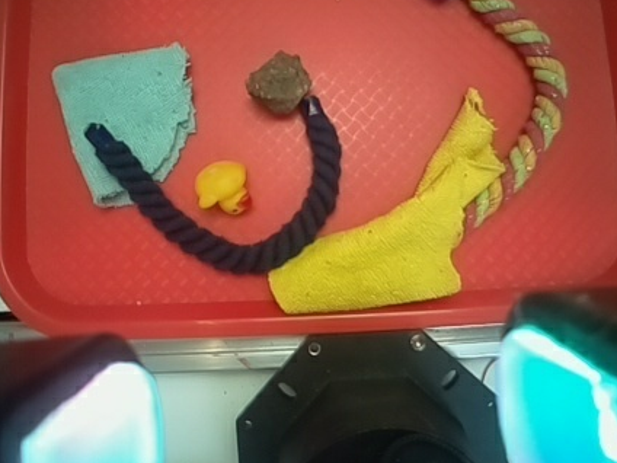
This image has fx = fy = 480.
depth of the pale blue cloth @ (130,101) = 11.6 inches
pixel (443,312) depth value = 11.0 inches
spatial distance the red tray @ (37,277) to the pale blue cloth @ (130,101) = 4.9 inches
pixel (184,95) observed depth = 11.6 inches
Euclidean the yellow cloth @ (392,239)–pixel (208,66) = 6.2 inches
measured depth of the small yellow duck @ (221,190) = 11.4 inches
